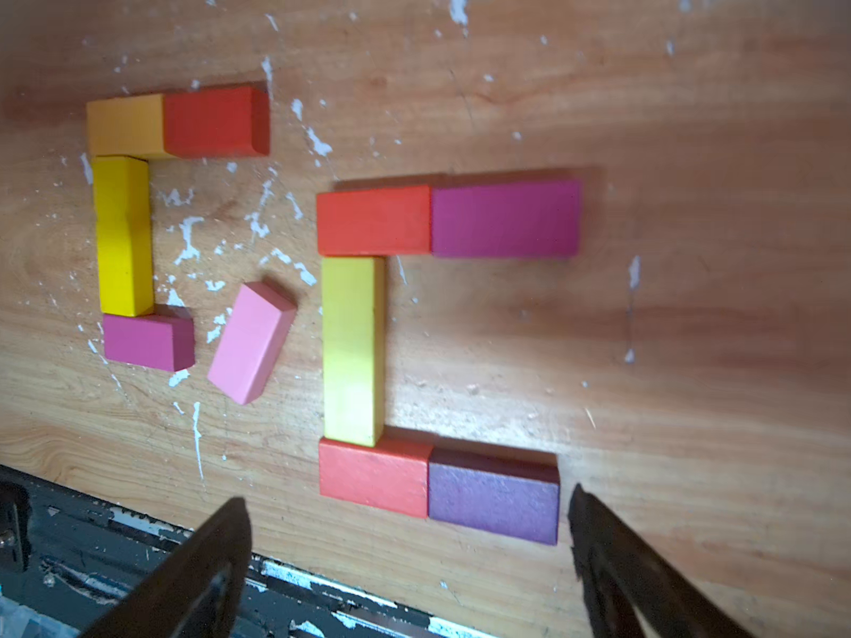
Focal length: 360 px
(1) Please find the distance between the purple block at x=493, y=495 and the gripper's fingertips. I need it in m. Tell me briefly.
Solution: It measures 0.085 m.
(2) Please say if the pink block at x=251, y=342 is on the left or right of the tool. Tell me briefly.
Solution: It's left for the pink block at x=251, y=342.
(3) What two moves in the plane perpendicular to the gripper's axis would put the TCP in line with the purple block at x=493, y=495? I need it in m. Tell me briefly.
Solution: It's 0.037 m right and 0.057 m down.
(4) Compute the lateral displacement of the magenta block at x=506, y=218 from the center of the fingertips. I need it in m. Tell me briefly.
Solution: It's 0.038 m right.
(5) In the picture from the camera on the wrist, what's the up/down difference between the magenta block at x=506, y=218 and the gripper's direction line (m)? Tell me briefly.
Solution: Around 0.054 m up, I think.
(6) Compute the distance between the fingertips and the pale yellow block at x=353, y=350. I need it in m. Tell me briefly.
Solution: I'd put it at 0.096 m.
